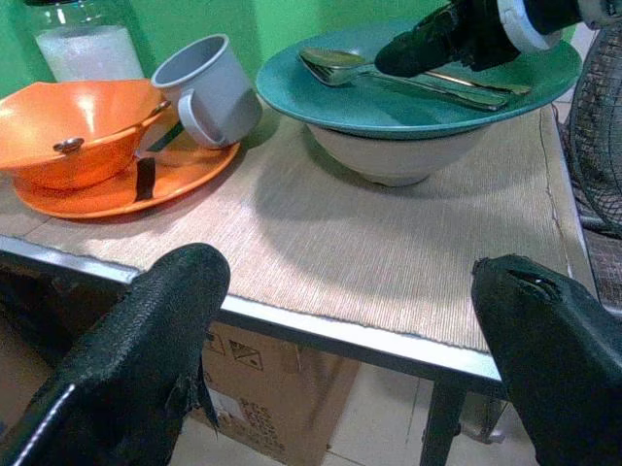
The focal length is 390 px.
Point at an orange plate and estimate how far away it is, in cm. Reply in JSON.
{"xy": [187, 165], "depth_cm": 35.4}
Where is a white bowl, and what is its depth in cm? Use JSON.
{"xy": [387, 162], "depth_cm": 25.2}
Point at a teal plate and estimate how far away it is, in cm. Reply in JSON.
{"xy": [370, 107], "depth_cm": 30.0}
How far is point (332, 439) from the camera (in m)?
0.793
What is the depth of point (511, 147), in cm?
33.8
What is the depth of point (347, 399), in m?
0.839
